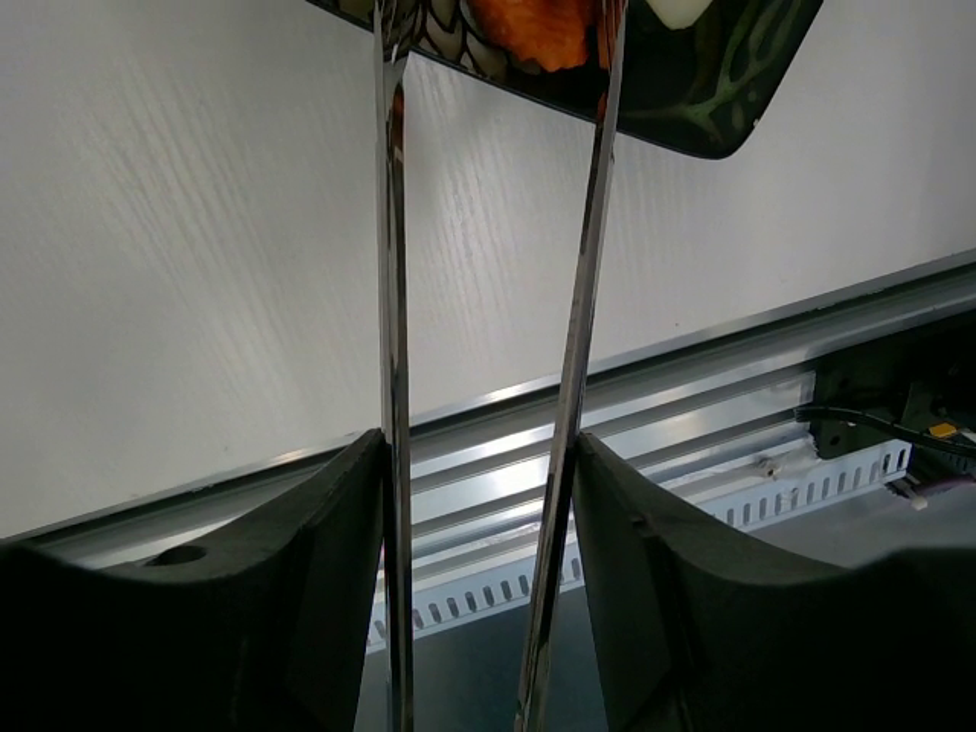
How much distance separates the camera from the black plate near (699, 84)? Report lengths in metres. Answer: 0.216 meters.
How far must the arm move sideways so the gripper is aligned with the black plate? Report lengths in metres. Answer: Right: 0.077 meters.
